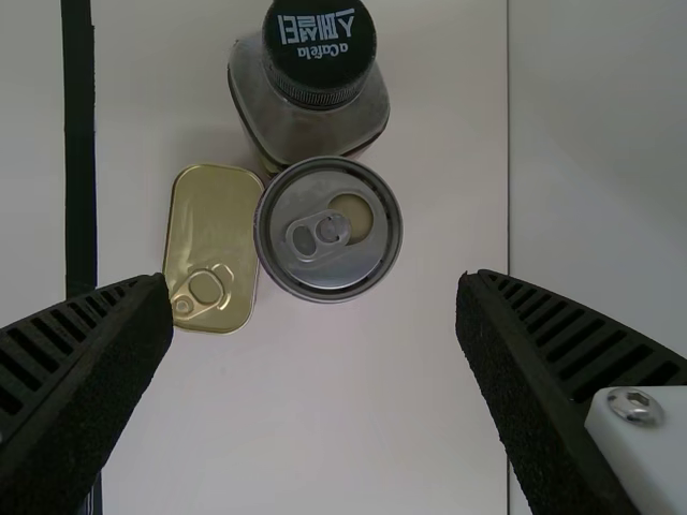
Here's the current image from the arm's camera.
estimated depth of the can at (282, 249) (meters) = 0.156
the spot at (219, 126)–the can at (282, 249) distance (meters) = 0.179
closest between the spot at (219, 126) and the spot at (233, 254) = spot at (233, 254)
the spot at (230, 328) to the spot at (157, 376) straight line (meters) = 0.084
